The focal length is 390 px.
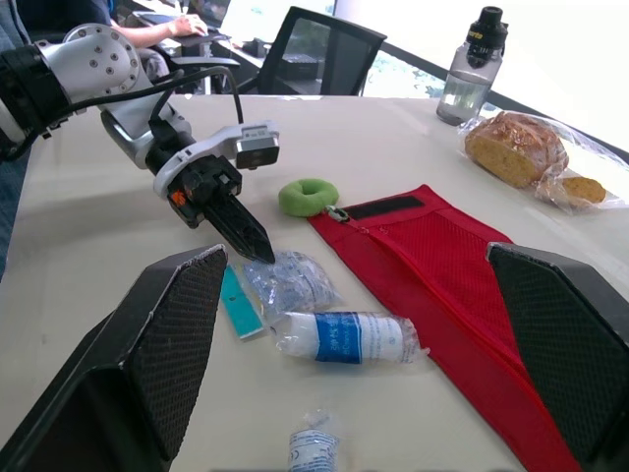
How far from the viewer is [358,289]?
0.340 m

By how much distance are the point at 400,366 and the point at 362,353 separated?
37mm

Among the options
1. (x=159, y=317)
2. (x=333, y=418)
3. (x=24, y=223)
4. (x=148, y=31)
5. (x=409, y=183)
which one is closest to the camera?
(x=159, y=317)

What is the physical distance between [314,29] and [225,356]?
3.816ft

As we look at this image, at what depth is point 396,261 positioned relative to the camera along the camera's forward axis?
0.366 m

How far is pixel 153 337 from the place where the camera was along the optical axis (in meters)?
0.063

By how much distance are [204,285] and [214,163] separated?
0.816 feet

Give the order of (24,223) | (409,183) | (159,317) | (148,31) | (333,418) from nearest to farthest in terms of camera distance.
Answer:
(159,317)
(333,418)
(24,223)
(409,183)
(148,31)

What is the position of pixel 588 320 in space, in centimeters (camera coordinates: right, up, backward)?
(4.7, -1.4, -6.4)

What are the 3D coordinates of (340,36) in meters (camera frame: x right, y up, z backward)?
(0.076, 0.603, -1.146)

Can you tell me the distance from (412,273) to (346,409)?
0.146 m

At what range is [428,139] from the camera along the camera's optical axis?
2.128 ft

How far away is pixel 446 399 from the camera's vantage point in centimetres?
26.5

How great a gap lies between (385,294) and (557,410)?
10.25 inches

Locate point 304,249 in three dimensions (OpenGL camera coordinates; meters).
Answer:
(-0.011, -0.011, -0.371)

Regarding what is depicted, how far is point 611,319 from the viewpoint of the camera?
0.204ft

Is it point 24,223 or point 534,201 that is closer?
point 24,223

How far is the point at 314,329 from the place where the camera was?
0.264 metres

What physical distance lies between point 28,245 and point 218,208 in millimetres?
161

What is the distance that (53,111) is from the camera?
29.5 centimetres

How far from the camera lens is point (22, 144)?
30.2 cm
